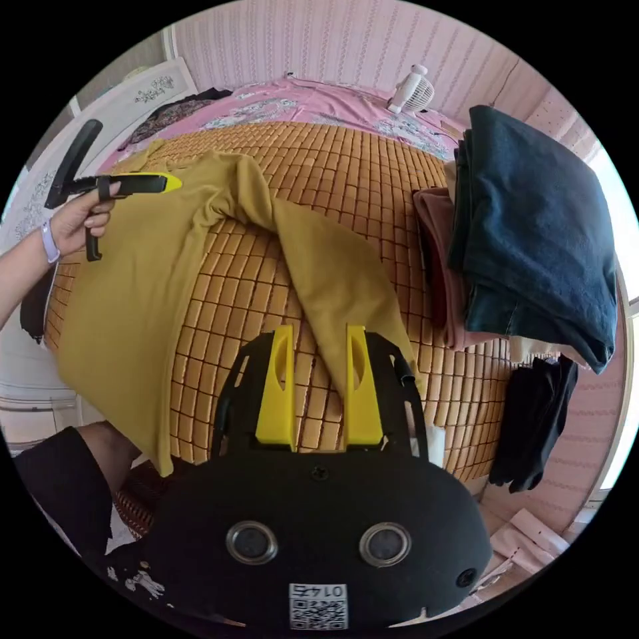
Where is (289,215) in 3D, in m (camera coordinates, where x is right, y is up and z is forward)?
(-0.053, 0.190, 0.287)

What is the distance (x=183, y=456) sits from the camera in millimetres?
202

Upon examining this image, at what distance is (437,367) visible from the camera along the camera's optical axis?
261 mm

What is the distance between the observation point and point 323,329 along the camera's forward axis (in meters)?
0.26

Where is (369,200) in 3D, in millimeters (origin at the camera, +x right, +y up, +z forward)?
(97, 247, 312)

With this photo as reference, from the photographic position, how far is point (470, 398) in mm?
255

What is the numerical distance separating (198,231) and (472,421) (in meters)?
0.61

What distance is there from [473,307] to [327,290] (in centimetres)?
19.4

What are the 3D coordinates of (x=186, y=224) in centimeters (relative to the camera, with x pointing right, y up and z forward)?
(-25.6, 19.4, 27.1)

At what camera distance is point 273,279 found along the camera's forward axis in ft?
0.86

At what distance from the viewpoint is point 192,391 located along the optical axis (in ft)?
0.73

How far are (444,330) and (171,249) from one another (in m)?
0.48

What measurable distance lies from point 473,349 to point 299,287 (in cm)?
32.5

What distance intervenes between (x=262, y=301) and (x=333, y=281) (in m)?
0.11

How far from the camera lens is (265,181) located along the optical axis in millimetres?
288

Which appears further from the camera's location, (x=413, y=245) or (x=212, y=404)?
(x=413, y=245)

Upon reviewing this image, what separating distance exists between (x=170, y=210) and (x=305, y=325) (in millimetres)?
392

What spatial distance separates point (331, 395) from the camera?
9.49 inches

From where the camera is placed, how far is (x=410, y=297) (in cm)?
27.7
